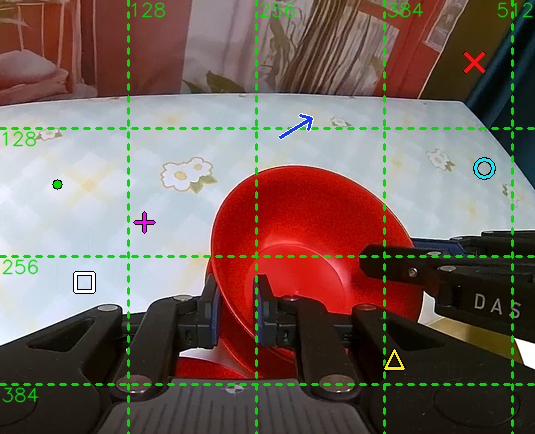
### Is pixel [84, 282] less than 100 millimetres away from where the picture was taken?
no

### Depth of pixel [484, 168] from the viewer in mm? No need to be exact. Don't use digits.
four hundred one millimetres

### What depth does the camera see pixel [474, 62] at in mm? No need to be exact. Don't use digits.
five hundred thirty-two millimetres

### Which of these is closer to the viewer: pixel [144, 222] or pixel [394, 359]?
pixel [394, 359]

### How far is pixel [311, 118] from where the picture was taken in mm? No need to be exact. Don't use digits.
three hundred fifty-four millimetres

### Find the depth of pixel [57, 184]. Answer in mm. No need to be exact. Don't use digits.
two hundred twenty-three millimetres

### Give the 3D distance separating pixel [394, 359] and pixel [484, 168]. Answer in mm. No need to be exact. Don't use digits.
four hundred thirty-nine millimetres

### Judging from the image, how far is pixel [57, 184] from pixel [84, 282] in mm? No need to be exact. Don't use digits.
eighty-six millimetres

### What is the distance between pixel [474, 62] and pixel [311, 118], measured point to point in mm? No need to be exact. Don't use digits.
four hundred forty-eight millimetres

